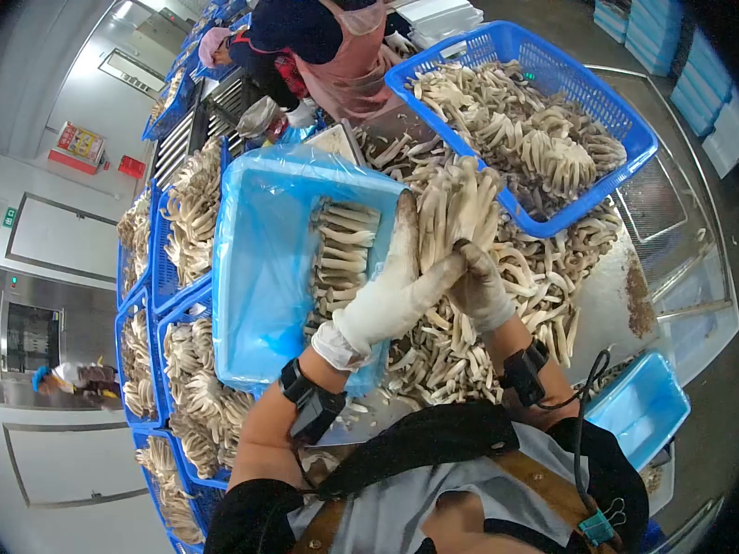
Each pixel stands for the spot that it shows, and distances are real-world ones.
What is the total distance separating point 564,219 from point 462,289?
0.263 m

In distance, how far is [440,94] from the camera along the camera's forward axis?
550mm

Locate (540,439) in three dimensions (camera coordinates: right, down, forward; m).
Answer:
(0.195, 0.177, 0.235)

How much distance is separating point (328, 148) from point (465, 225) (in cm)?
53.5

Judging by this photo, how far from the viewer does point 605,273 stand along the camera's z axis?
1.586 ft

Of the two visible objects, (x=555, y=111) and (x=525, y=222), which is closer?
(x=525, y=222)

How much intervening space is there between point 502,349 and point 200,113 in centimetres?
204.3

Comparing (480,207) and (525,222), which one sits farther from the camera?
(525,222)

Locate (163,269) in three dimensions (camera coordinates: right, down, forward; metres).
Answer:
(-0.816, -0.039, 0.916)

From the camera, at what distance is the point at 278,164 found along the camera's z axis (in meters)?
0.393

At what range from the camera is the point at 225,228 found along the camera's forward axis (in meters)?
0.400

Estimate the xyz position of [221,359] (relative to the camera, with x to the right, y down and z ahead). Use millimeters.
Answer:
(-262, 145, 440)

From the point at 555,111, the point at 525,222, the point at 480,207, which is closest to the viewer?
the point at 480,207

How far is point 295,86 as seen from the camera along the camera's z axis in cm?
98.6

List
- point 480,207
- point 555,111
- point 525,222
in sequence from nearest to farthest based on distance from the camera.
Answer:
point 480,207
point 525,222
point 555,111

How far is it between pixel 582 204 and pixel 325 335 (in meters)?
0.483

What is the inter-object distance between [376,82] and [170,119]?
1.672 m

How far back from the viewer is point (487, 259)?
0.304 meters

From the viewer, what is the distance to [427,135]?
0.719 m

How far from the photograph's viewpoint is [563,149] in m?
0.423

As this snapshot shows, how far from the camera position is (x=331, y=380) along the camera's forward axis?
0.280 meters

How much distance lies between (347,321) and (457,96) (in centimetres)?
58.6
